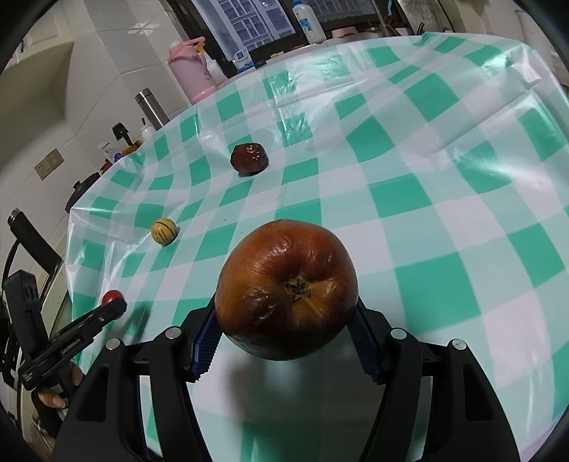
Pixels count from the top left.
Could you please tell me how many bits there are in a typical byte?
Eight bits
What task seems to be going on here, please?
A gripper seems to be picking up or holding a round, shiny brown item.
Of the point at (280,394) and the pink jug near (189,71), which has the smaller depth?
The point at (280,394).
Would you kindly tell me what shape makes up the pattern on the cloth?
The pattern on the cloth is made up of squares.
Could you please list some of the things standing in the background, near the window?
There is a pink jug, a steel flask and a white bottle with a blue label.
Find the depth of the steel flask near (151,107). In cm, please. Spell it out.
Fifty-seven centimetres.
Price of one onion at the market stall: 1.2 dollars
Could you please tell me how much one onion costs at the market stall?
One onion costs 1.2 dollars.
